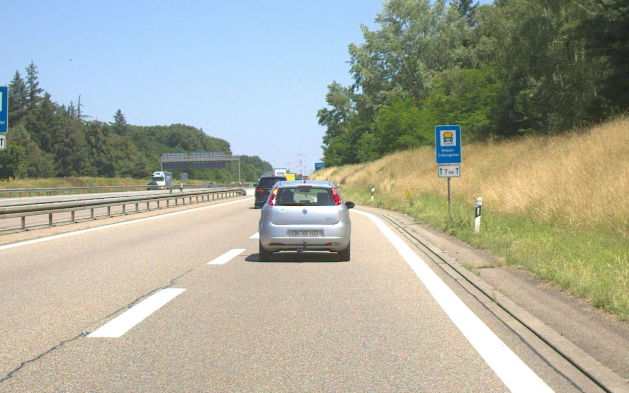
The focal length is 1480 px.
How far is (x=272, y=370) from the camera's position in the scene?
38.2ft

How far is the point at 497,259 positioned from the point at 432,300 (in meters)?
8.10

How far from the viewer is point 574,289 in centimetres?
1892

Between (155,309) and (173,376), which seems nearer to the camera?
(173,376)

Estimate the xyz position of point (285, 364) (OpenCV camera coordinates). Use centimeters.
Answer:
(-24, 137, 1219)

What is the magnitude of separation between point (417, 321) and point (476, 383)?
14.9 ft

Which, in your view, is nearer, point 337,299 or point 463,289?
point 337,299

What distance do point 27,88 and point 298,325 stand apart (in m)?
26.1

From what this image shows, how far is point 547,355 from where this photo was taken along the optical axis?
12.8 metres

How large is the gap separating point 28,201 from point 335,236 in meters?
21.0

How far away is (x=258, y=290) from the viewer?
19549 mm

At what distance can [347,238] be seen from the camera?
83.0ft

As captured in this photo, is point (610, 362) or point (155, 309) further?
point (155, 309)

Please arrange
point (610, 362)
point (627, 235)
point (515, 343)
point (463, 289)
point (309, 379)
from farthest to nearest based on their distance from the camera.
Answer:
1. point (627, 235)
2. point (463, 289)
3. point (515, 343)
4. point (610, 362)
5. point (309, 379)

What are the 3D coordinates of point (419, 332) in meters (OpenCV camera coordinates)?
(1.03, 1.33, 14.53)

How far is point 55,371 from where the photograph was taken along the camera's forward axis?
38.4ft

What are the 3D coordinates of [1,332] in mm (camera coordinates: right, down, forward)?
(-3083, 1326, 14564)

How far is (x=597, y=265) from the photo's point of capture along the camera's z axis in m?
21.3

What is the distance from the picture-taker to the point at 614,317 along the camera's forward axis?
1559 centimetres

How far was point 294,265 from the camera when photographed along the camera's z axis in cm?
2509

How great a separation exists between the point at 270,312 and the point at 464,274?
7.17 meters

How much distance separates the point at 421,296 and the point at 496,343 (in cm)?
537

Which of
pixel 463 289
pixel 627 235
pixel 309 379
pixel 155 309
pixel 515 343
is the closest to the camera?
pixel 309 379
